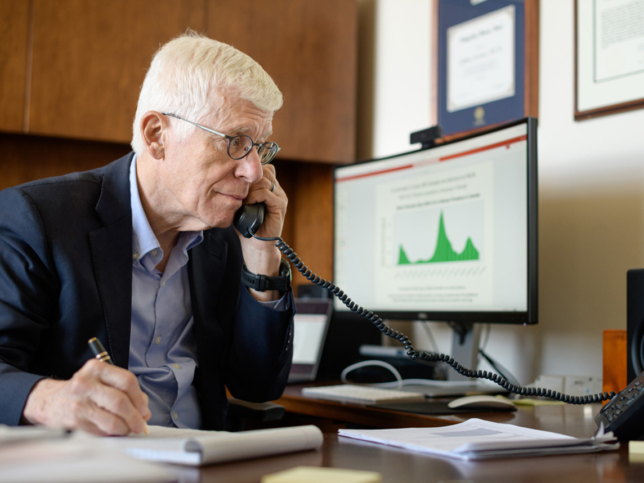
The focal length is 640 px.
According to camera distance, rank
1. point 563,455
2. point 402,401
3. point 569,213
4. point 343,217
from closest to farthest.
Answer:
point 563,455 → point 402,401 → point 569,213 → point 343,217

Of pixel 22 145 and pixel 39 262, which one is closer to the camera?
pixel 39 262

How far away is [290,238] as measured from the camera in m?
2.58

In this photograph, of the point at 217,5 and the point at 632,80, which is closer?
the point at 632,80

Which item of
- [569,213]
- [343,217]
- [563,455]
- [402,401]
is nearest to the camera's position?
[563,455]

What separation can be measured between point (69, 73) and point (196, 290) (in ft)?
3.34

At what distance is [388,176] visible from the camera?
1.82 metres

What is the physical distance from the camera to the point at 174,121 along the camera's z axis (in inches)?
48.0

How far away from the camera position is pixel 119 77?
2.01 metres

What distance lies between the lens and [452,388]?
155 cm

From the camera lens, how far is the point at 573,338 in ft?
5.21

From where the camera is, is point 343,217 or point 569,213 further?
point 343,217

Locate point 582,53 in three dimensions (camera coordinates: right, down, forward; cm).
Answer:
(65, -47, 159)

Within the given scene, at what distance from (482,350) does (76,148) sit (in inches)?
59.7

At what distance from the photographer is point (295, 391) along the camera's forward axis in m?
1.60

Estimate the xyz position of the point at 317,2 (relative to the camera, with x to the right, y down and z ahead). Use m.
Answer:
(-0.02, -0.85, 2.27)

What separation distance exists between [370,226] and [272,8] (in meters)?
0.88

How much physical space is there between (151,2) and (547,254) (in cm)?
143

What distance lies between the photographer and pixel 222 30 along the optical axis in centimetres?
213

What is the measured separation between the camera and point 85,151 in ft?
7.37

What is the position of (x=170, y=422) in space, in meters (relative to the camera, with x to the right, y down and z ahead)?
(-0.29, 0.35, 1.24)

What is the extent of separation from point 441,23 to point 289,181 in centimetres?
86

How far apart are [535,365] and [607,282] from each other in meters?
0.30
